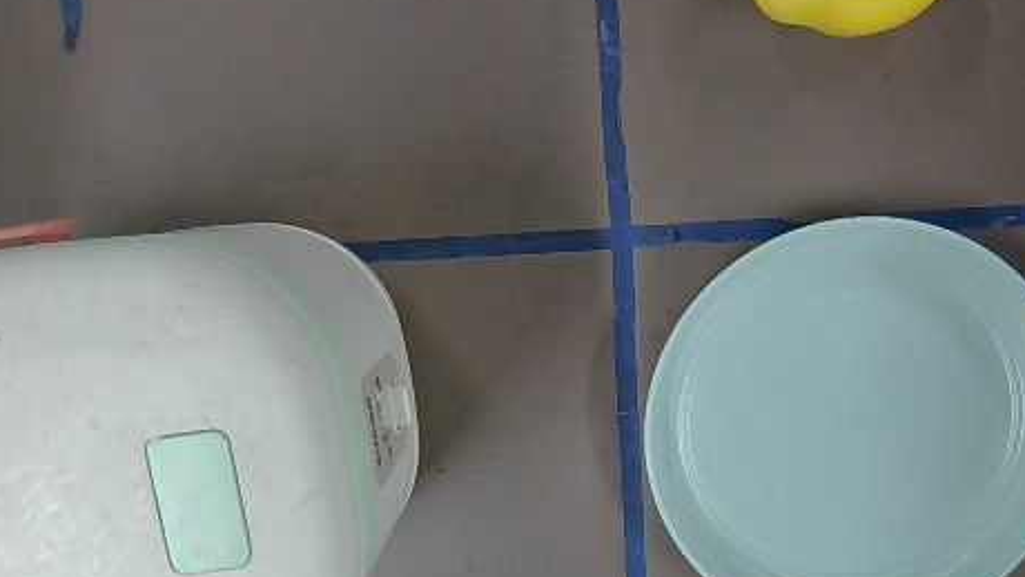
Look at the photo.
check: width of the green button < 4 centimetres?
1: No
2: Yes
2
What is the longest dimension of the green button?
1: 4.6 centimetres
2: 21.0 centimetres
3: 9.8 centimetres
1
At what distance from the camera does the green button appear?
1: 48.0 centimetres
2: 31.8 centimetres
2
